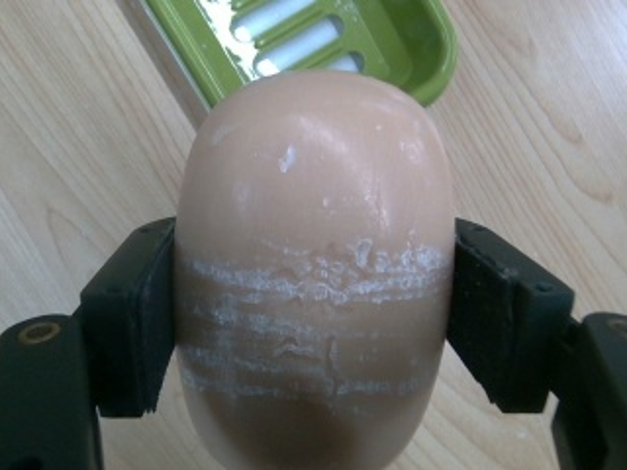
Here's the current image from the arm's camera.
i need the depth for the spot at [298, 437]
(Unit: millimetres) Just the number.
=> 76
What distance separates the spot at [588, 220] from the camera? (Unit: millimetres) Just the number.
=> 215
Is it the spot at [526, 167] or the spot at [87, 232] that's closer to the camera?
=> spot at [87, 232]
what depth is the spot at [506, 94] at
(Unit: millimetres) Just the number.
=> 203
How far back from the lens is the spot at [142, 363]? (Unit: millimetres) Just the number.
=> 66
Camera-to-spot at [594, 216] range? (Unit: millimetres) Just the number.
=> 215
